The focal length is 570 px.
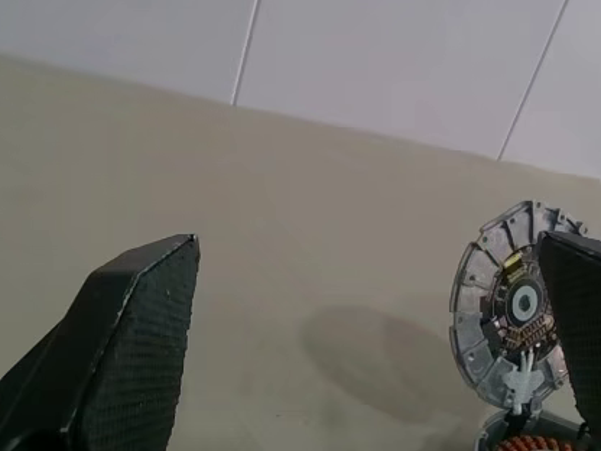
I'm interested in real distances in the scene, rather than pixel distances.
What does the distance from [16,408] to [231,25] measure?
2.032ft

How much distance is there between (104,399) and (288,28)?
628 mm

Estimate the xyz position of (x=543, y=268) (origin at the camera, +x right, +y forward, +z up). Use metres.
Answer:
(0.043, 0.098, -0.007)

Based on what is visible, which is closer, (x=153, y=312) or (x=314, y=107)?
(x=153, y=312)

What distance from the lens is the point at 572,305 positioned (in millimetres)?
89

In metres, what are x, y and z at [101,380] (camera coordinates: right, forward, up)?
(-0.022, 0.065, -0.017)

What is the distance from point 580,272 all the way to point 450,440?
0.660 ft

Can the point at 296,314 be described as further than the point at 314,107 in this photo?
No

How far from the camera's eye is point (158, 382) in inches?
3.33

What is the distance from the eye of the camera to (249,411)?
0.810ft

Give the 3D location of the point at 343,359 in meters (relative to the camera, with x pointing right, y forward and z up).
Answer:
(0.023, 0.297, -0.069)

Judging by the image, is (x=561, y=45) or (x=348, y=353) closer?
(x=348, y=353)

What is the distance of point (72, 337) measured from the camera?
0.07 m

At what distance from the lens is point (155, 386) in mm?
83

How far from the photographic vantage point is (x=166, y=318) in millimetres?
89

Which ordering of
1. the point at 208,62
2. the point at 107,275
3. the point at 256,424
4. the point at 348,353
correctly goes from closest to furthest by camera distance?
1. the point at 107,275
2. the point at 256,424
3. the point at 348,353
4. the point at 208,62

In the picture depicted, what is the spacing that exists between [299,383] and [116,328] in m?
0.21

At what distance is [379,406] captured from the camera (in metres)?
0.27

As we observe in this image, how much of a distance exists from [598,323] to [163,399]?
0.07 metres

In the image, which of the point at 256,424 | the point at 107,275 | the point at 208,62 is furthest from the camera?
the point at 208,62

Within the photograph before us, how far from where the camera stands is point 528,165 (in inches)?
32.03

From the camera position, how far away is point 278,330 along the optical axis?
304 millimetres

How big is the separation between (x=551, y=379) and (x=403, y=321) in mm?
105
